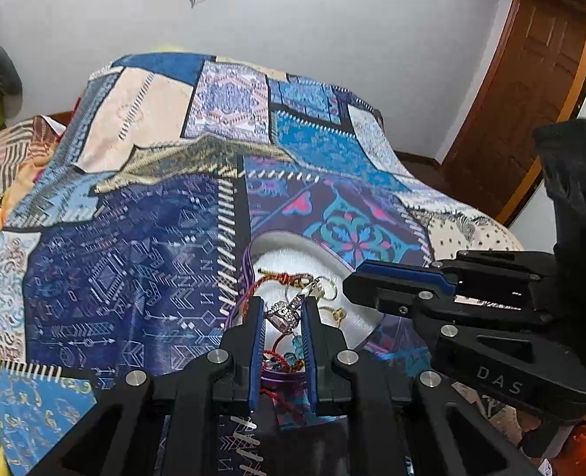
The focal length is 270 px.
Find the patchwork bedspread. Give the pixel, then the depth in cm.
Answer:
(143, 271), 15.8 cm

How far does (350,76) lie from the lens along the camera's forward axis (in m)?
1.347

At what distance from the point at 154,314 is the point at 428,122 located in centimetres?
218.4

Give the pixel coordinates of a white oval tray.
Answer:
(284,243)

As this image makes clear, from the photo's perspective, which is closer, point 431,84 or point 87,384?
point 87,384

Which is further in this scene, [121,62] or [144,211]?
[121,62]

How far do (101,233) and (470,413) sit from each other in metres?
0.249

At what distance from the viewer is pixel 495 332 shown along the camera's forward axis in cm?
7.6

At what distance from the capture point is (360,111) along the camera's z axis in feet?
2.283

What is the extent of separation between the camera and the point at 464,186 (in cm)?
180.8

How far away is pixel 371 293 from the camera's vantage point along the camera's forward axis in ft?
0.450

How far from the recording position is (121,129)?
0.351 m

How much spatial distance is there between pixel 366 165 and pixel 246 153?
31.8 centimetres

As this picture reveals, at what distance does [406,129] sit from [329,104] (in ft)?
4.659

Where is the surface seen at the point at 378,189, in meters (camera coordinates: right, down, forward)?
(0.110, -0.062, 0.331)

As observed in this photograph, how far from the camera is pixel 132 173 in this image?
0.289 metres

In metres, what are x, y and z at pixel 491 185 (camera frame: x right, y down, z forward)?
(1.467, -0.385, 1.558)

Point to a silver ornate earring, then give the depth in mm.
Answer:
[284,314], 153 mm

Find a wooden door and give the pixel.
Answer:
[547,87]

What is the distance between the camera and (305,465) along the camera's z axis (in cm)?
10.9

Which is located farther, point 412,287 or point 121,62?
point 121,62
